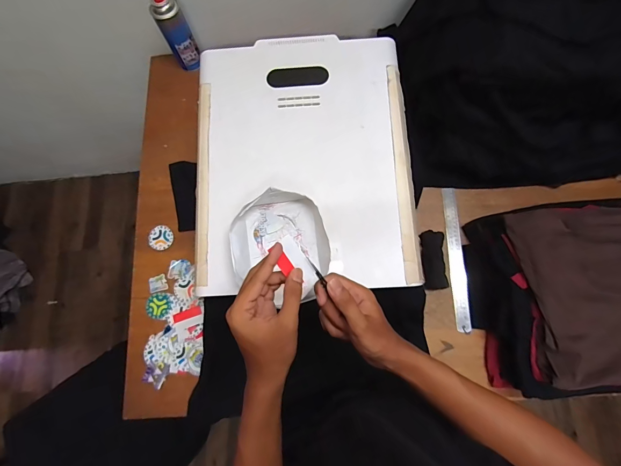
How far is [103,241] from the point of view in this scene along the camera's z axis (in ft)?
5.362

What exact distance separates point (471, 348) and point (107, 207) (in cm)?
174.3

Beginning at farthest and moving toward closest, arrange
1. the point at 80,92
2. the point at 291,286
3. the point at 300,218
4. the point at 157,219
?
the point at 80,92 → the point at 157,219 → the point at 300,218 → the point at 291,286

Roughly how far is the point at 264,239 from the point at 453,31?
485 millimetres

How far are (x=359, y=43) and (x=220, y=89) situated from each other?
0.297m

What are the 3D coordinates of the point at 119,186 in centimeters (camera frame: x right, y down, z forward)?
(-100.0, -24.3, 171.0)

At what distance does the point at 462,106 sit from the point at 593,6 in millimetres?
224

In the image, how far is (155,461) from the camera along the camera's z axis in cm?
154.8

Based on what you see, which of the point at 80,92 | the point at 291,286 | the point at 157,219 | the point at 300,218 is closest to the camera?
the point at 291,286

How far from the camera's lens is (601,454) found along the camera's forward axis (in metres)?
1.310

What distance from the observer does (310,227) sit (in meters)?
0.583

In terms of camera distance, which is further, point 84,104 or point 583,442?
point 84,104

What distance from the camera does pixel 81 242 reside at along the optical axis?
1613 millimetres

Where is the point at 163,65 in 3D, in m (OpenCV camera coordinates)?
(-0.401, -0.457, 0.892)

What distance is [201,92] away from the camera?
0.662 metres

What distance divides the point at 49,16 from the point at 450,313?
1.855m

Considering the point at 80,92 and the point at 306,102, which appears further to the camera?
the point at 80,92

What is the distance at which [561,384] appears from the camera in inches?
21.47

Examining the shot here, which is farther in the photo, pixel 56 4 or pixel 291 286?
pixel 56 4

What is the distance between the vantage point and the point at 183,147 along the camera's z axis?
826 millimetres

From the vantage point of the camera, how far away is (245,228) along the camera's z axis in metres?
0.575

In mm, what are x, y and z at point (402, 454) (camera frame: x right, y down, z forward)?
(94, 227, 334)

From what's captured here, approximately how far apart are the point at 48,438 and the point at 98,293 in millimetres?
597
